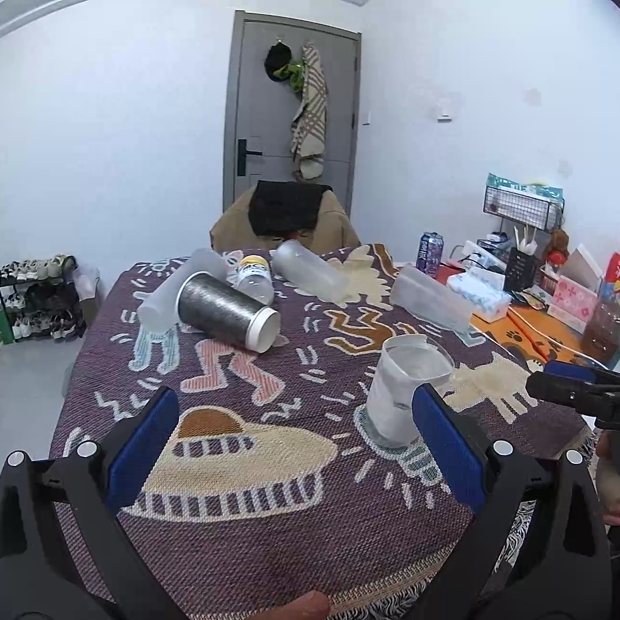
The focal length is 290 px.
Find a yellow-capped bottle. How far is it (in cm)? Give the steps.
Location: (254, 281)
Endpoints: (236, 284), (270, 277)
Apparent size = √((270 - 236)² + (284 - 277)²) = 35 px
Real size ≈ 6.0 cm
Distance from the camera = focal length × real size / apparent size = 290 × 6.0 / 35 = 49.7 cm
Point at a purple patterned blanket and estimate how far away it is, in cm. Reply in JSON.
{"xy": [247, 500], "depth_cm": 20.9}
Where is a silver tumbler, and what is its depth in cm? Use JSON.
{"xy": [228, 310], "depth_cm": 38.3}
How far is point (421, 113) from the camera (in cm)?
116.7
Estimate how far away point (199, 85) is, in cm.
132.7
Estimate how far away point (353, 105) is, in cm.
165.7
